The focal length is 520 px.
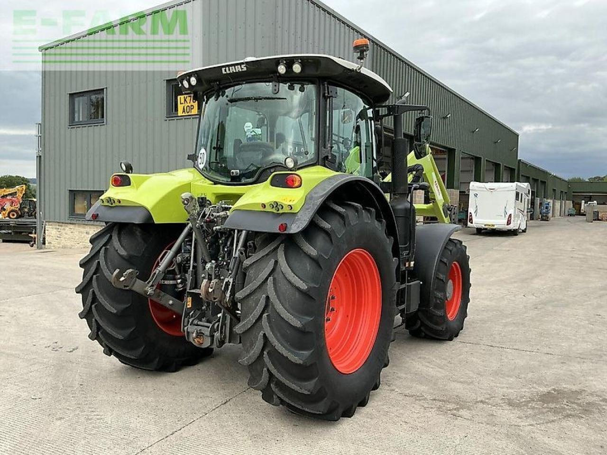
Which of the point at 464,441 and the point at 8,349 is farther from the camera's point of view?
the point at 8,349

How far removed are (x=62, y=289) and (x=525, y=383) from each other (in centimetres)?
707

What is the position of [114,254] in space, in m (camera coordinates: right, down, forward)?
(-1.44, 0.20, 3.99)

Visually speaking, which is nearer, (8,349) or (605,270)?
(8,349)

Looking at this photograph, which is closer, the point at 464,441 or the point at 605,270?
the point at 464,441

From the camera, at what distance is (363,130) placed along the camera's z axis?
4527 mm

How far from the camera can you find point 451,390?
4.03 metres

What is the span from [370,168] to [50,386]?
3.14 m

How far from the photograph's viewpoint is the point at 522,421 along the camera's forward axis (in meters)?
3.48

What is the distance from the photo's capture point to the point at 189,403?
3684 mm

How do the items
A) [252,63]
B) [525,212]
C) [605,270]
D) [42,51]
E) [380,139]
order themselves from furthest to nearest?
1. [525,212]
2. [42,51]
3. [605,270]
4. [380,139]
5. [252,63]

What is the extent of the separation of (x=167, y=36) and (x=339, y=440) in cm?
1263

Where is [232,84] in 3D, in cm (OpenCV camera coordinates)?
(-56, -113, 413)

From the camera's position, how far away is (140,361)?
413cm

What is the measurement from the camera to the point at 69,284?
8969 millimetres

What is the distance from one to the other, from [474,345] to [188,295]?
3103 mm

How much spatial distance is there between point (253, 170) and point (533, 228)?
3143cm

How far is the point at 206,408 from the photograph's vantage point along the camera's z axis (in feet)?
11.8

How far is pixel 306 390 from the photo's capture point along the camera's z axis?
3.08 m

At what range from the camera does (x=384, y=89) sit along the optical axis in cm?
455

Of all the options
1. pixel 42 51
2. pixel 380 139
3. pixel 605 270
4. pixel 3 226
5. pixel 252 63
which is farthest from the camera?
pixel 3 226

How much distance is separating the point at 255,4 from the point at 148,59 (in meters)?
3.98

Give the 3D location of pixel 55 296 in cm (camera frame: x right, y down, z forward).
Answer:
(-370, 103, 779)
